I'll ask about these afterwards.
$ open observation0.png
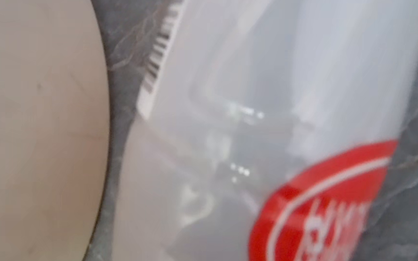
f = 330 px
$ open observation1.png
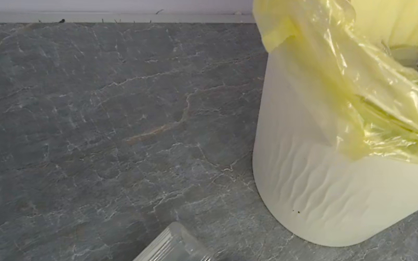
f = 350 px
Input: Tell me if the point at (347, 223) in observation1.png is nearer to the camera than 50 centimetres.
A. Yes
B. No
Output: A. Yes
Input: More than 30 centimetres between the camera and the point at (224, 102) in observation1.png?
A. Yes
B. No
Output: A. Yes
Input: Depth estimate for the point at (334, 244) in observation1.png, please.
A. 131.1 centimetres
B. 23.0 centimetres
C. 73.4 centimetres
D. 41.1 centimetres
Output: D. 41.1 centimetres
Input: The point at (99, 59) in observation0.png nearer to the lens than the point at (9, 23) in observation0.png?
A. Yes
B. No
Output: B. No
